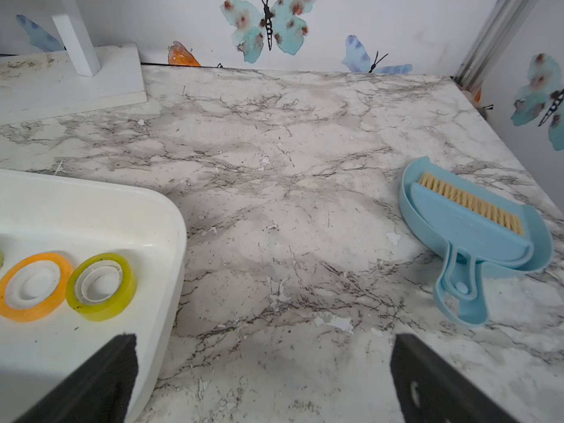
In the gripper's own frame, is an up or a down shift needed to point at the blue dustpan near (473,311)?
down

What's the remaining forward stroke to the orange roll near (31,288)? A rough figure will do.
11 cm

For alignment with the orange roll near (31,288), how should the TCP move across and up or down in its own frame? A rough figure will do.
left 19 cm, down 7 cm

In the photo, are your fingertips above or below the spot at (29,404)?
above

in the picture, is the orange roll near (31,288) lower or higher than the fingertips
higher

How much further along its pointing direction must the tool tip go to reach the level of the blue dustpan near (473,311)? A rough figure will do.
8 cm

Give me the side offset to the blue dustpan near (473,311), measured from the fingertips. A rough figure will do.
right 16 cm

